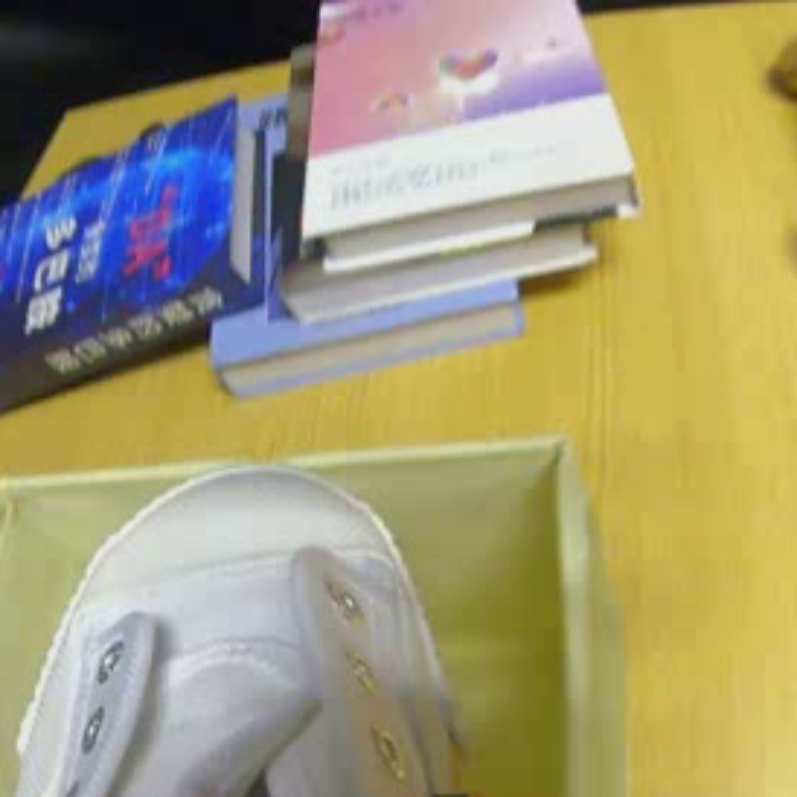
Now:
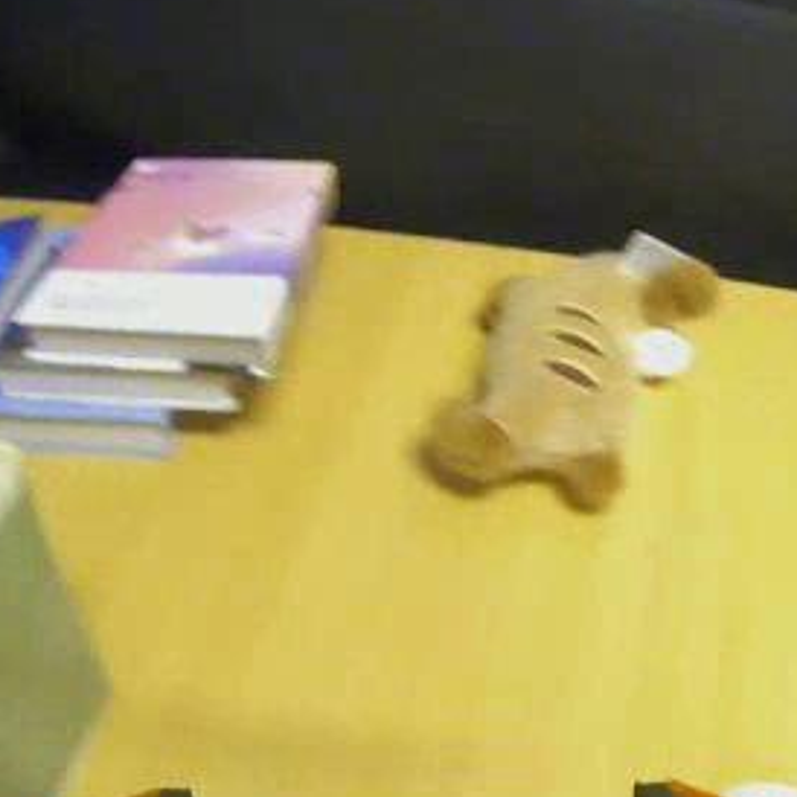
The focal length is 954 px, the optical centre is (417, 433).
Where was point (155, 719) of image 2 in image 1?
[679, 617]
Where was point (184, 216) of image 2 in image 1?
[428, 53]
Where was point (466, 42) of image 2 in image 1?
out of view
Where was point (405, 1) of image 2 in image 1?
out of view
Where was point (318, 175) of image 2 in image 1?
out of view
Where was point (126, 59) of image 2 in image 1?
out of view
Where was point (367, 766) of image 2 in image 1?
out of view
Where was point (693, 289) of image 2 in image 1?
out of view
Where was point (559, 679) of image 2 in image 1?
out of view
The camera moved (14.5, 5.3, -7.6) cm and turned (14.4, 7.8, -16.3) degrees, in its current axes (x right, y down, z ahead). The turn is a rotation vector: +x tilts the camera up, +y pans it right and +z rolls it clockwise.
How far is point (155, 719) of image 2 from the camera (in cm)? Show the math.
Match in image 1: (679, 617)
Lens distortion: too large to triangulate
Estimated depth ≈ 42.0 cm
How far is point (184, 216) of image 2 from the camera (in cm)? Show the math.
Match in image 1: (428, 53)
Lens distortion: too large to triangulate
Estimated depth ≈ 61.2 cm
